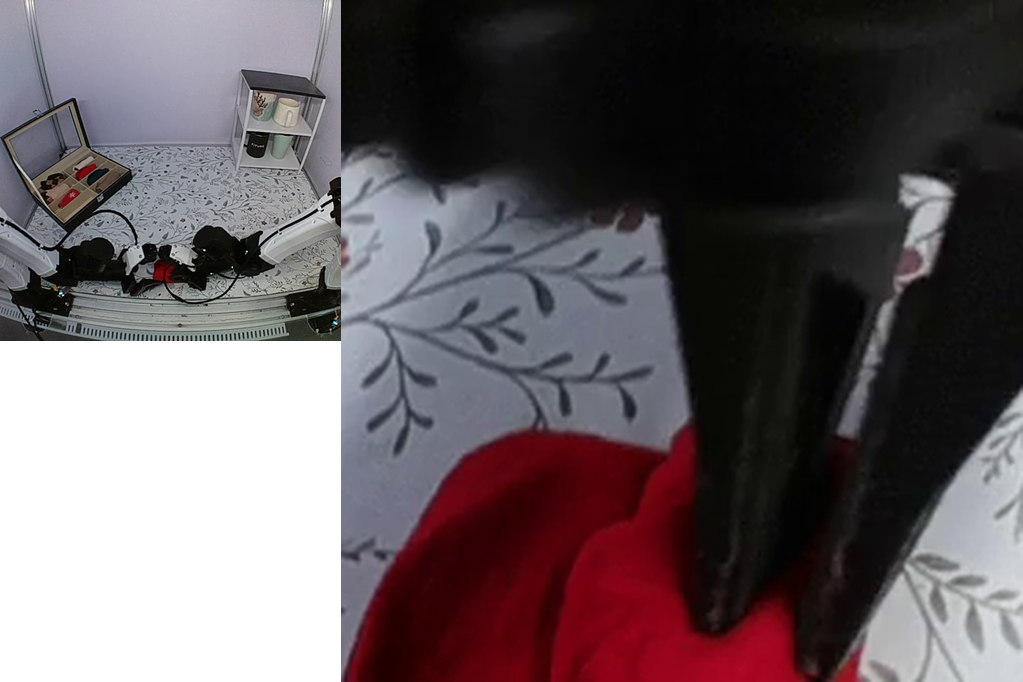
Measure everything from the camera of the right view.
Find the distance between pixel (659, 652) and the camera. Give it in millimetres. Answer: 121 millimetres
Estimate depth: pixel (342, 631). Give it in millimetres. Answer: 157 millimetres
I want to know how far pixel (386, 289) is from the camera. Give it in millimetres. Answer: 205 millimetres
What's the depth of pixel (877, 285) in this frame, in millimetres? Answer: 116 millimetres
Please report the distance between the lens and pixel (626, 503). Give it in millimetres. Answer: 157 millimetres
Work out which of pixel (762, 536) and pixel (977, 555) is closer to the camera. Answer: Pixel (762, 536)
